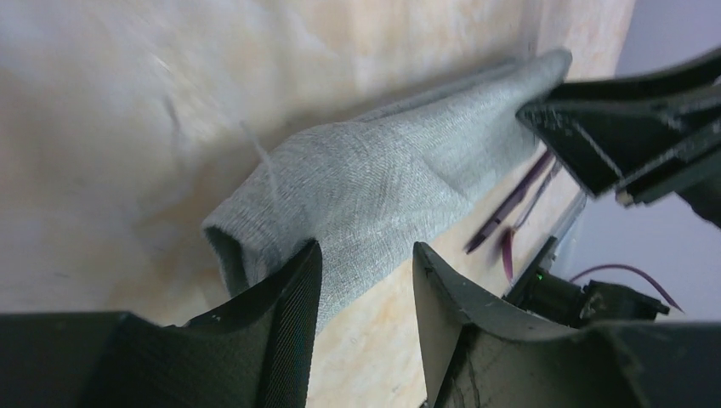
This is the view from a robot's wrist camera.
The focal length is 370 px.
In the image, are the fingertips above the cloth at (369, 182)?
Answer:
No.
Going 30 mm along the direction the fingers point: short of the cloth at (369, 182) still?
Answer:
No.
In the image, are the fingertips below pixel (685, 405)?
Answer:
No.
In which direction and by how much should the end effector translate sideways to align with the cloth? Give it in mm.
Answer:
1 right
